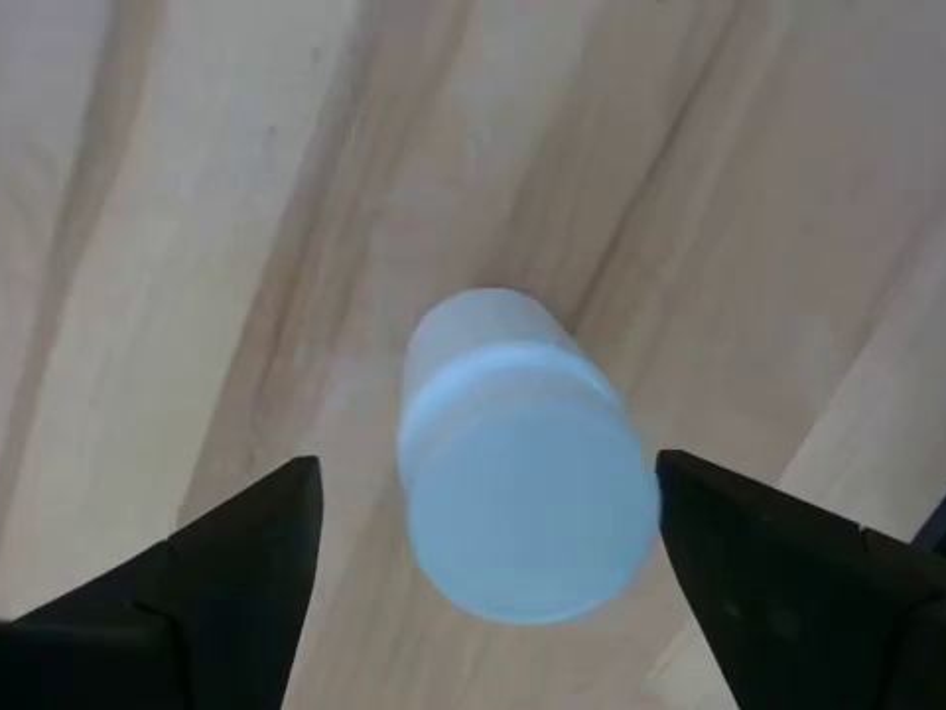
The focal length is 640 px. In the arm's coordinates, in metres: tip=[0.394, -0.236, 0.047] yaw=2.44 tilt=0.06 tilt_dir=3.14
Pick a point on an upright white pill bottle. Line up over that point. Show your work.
Upright white pill bottle: at (523, 464)
Where the gripper would land: (484, 472)
Offset right in the picture ≈ 0.003 m
Offset up in the picture ≈ 0.012 m
Picture right, in the arm's axes = (cos(yaw), sin(yaw)) = (cos(2.44), sin(2.44)) = (-0.764, 0.645)
Picture up, in the arm's axes = (-sin(yaw), cos(yaw)) = (-0.645, -0.764)
Move = offset right * picture right + offset up * picture up = 0.003 * (-0.764, 0.645) + 0.012 * (-0.645, -0.764) = (-0.010, -0.007) m
Target = tip + move = (0.394, -0.236) + (-0.010, -0.007) = (0.384, -0.243) m
Length of the move = sqrt((-0.010)^2 + (-0.007)^2) = 0.012 m
Lined up before moving (within 0.02 m)? 0.012 < 0.02, so yes
